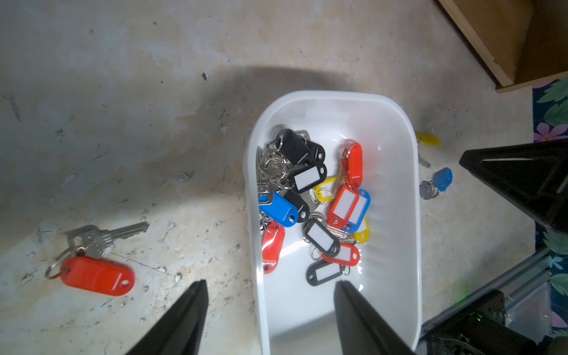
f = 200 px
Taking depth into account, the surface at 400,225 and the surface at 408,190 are 3.6 cm apart.
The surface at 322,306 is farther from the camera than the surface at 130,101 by 6.8 cm.
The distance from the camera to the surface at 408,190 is 18.8 cm.
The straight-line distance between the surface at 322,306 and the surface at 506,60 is 46.1 cm.
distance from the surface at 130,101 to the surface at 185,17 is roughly 8.3 cm
